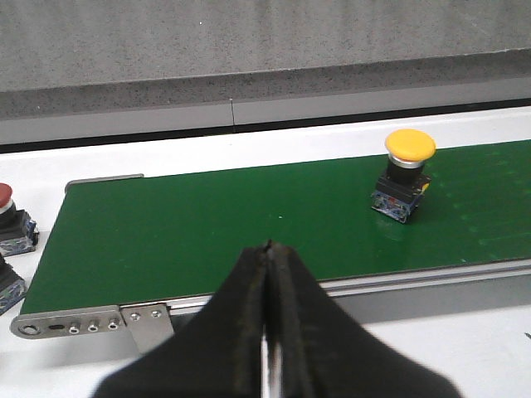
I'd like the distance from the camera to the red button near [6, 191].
Roughly 40.3 cm from the viewpoint.
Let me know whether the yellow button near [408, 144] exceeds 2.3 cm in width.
yes
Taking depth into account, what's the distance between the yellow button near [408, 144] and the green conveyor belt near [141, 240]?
The distance is about 23.9 cm.
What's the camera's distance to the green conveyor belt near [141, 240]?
Its depth is about 35.6 cm.
